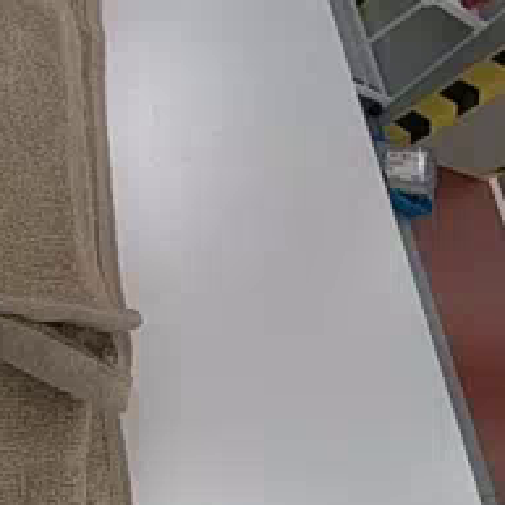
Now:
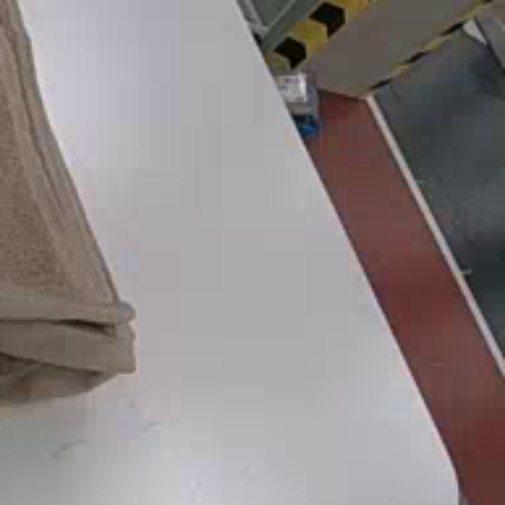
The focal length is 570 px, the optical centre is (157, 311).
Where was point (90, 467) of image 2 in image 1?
out of view
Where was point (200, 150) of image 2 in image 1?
[299, 348]
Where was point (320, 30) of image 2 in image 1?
[450, 108]
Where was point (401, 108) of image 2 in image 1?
out of view
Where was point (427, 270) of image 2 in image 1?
out of view
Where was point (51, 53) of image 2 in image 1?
[135, 228]
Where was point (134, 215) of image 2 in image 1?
[202, 453]
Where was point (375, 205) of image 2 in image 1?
[482, 297]
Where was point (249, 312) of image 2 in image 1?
out of view
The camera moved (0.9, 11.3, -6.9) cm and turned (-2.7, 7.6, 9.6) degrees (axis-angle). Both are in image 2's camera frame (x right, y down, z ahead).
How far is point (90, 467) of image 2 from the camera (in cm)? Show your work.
Same point in image 1: out of view, so can't triangulate
Depth: about 26.6 cm
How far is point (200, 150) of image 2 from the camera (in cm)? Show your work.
Same point in image 1: (299, 348)
Lens distortion: small
Corrected for the turn = (299, 348) rotated by (2.7, -7.6, -9.6) degrees = (223, 303)
Parallax in y = 303 - 150 = 153 px
Pixels from centre = 303 - 311 = -8 px
Depth = (focal length * move down - pixels from centre * move ahead) / parallax = (570 * 11.3 - (-8) * (-6.9)) / 153 = (6441 - 55.2) / 153 = 6385.8 / 153 = 41.7 cm
